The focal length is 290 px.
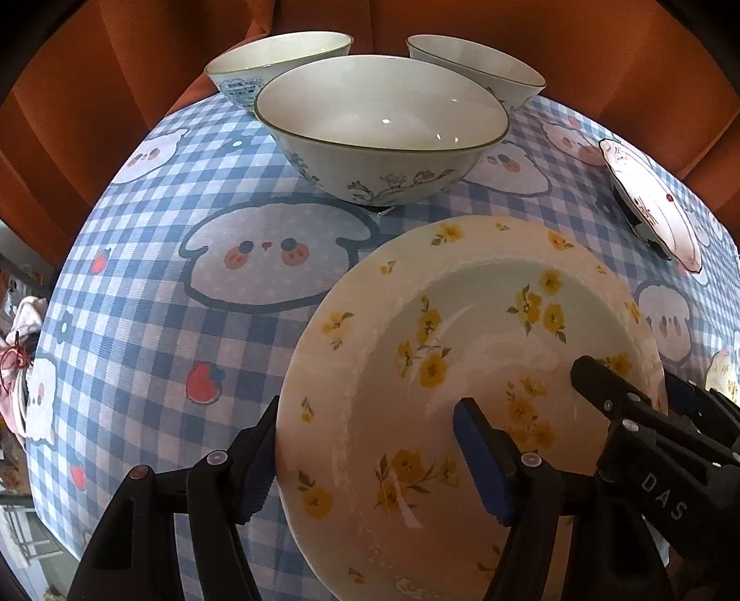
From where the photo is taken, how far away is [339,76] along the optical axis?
0.460 feet

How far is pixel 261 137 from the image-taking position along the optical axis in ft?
0.672

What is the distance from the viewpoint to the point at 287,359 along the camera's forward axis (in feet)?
0.435

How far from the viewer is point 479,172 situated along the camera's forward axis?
19.3 cm

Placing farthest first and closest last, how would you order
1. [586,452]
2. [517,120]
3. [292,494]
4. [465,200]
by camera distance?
[517,120]
[465,200]
[586,452]
[292,494]

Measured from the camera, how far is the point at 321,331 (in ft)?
0.344

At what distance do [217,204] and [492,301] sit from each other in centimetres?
18.1

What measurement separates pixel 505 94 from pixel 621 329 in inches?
7.12

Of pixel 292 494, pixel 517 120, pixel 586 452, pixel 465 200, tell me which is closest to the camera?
pixel 292 494

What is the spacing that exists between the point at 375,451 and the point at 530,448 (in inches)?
3.00

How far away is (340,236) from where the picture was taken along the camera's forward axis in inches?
6.38

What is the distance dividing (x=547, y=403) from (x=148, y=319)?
226 mm

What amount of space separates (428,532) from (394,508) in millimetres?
20

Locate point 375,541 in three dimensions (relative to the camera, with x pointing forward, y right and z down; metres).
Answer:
(0.072, 0.002, 0.080)

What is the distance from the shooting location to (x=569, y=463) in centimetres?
10.1

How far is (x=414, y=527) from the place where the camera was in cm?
8.7

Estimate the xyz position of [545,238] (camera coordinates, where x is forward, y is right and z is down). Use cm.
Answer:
(12.7, 9.0, -3.4)

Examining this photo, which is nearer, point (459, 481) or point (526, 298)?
point (459, 481)

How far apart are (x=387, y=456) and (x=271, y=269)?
11.1 cm

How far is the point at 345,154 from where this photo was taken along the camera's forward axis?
3.74 inches

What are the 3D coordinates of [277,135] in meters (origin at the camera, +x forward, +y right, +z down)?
(0.098, -0.036, -0.067)

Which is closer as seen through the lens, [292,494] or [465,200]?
[292,494]

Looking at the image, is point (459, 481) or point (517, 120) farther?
point (517, 120)
